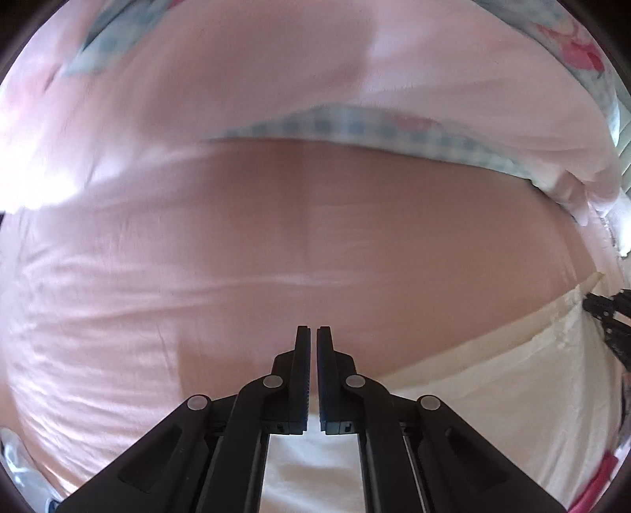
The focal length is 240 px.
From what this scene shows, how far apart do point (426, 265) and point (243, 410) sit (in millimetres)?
136

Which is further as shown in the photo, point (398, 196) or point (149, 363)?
point (398, 196)

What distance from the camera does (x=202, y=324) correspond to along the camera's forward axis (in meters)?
0.134

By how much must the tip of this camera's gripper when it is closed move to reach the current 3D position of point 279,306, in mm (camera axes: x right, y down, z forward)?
(-20, -12, 10)

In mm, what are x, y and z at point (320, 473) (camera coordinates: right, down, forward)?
(4, 114, 99)

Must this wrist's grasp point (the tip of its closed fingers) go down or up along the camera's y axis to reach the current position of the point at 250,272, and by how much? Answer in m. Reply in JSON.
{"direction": "up", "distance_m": 0.032}

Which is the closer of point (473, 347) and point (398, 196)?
point (473, 347)

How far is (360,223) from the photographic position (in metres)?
0.162

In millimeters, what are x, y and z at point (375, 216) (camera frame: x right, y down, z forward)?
(43, -36, 165)

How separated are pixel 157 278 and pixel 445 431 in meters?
0.178

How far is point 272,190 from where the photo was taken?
0.574ft

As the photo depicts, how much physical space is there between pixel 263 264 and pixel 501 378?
18.0cm

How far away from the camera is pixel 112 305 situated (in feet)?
0.429

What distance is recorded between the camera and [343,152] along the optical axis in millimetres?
195

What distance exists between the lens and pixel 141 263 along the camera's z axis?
0.486ft

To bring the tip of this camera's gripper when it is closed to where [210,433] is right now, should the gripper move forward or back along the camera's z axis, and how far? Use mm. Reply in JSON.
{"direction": "back", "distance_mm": 73}

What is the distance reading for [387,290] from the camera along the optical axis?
14.2cm

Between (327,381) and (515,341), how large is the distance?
0.148 m

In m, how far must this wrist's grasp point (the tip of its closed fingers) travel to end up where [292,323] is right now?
0.014

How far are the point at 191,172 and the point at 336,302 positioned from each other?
0.542ft

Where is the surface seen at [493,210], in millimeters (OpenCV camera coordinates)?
(166, -52, 175)

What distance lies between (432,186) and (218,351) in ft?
0.663

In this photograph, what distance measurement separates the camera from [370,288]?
14.3cm

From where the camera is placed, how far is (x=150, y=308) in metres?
0.135

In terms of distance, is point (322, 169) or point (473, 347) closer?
point (473, 347)
